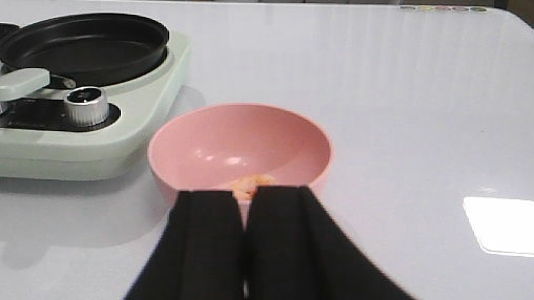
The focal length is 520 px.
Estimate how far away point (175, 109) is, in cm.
54.5
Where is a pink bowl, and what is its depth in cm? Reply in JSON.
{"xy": [212, 146], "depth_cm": 42.0}
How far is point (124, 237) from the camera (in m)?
0.373
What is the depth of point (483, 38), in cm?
73.1
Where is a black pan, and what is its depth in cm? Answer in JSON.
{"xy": [91, 48], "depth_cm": 55.7}
